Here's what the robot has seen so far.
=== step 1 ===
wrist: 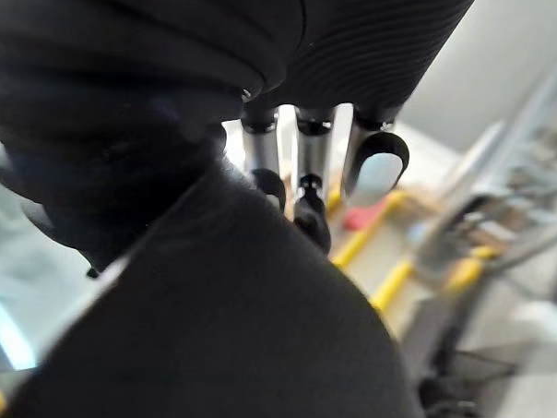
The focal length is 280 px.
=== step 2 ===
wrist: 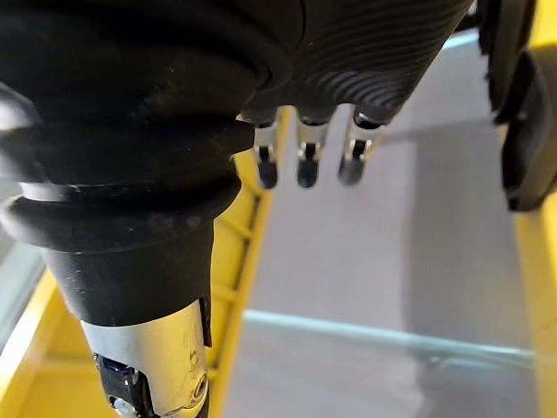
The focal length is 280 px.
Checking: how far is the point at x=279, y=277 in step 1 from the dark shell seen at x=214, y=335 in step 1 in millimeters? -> 18 millimetres
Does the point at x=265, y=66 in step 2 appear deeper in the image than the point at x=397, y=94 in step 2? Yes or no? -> no
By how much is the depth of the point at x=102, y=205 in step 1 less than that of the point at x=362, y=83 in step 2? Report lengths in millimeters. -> 37 millimetres
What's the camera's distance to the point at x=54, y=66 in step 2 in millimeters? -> 41 millimetres
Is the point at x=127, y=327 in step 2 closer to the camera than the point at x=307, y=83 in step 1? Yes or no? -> yes
